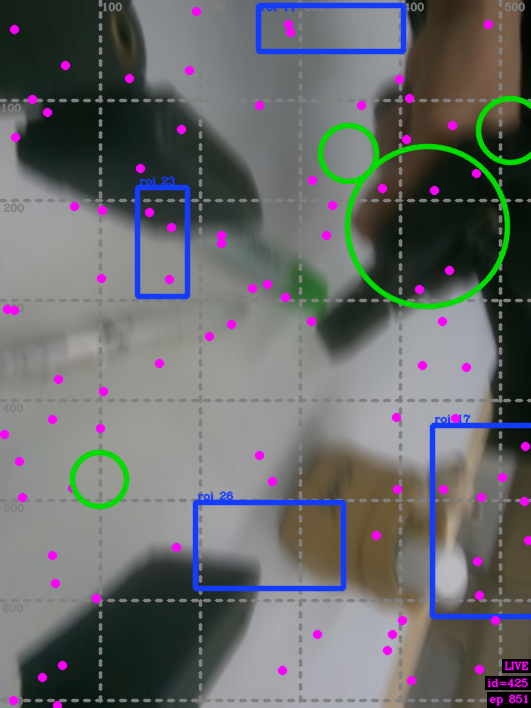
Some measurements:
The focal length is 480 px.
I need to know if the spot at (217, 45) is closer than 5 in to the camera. no
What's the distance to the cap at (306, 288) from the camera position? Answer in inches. The photo places the cap at (306, 288) at a depth of 11.8 in.
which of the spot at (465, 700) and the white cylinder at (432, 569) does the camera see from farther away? Of the spot at (465, 700) and the white cylinder at (432, 569), the one with the larger depth is the spot at (465, 700).
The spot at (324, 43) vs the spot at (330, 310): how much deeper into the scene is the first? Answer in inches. From the camera, the spot at (324, 43) is more distant than the spot at (330, 310) by 2.7 in.
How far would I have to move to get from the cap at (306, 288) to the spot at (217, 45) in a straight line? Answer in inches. From the cap at (306, 288) to the spot at (217, 45) it is 5.7 in.
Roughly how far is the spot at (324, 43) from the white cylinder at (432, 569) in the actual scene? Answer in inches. Measured in 3D, the distance from the spot at (324, 43) to the white cylinder at (432, 569) is 13.5 in.
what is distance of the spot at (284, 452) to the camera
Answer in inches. Along the camera's viewing axis, the spot at (284, 452) is 11.9 in out.
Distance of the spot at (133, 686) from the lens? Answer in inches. The spot at (133, 686) lies at roughly 2.8 in from the camera.
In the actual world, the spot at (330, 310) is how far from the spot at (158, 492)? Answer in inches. Measured in 3D, the distance from the spot at (330, 310) to the spot at (158, 492) is 5.2 in.
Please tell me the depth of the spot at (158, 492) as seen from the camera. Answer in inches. The z-distance from the camera to the spot at (158, 492) is 9.1 in.
